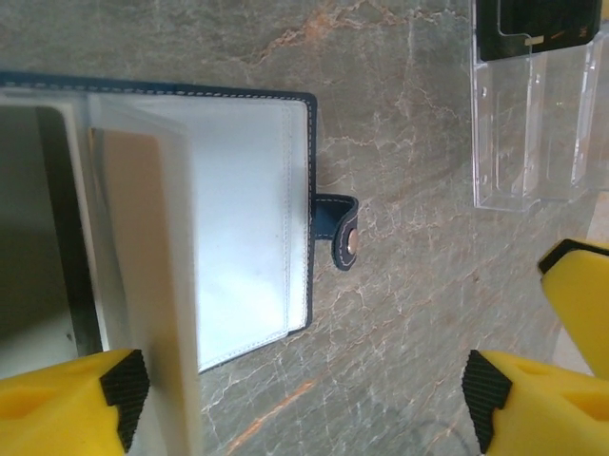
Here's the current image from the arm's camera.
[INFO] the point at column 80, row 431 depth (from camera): 0.068 m
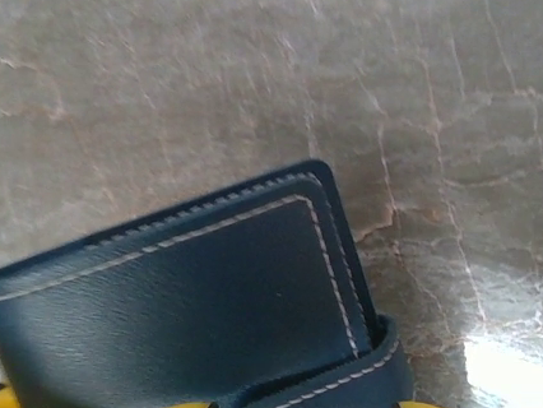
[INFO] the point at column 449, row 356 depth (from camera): 0.127 m
